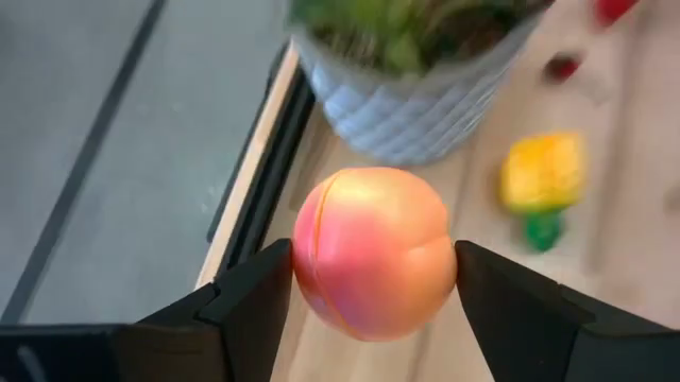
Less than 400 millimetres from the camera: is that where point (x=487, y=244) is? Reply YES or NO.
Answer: YES
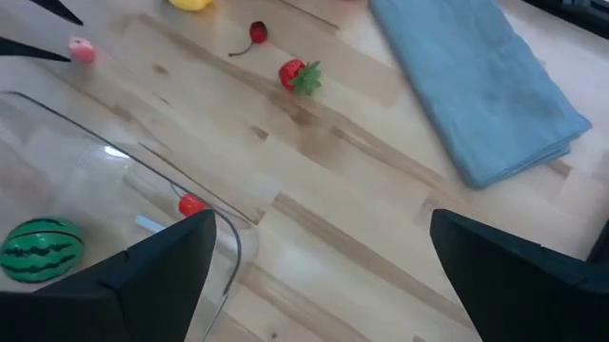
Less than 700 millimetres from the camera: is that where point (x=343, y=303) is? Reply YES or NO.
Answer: YES
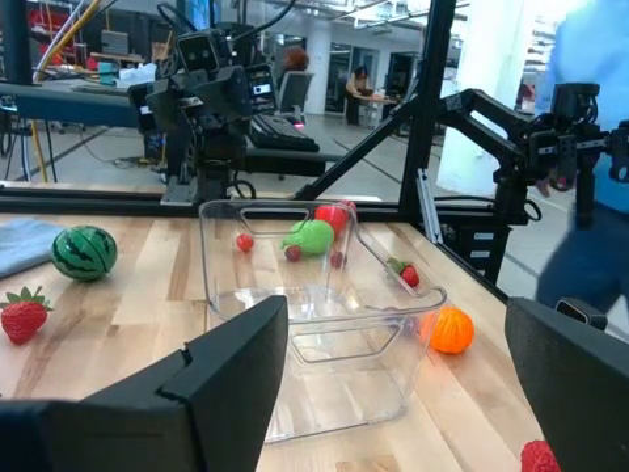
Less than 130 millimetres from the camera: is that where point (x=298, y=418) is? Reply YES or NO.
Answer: NO
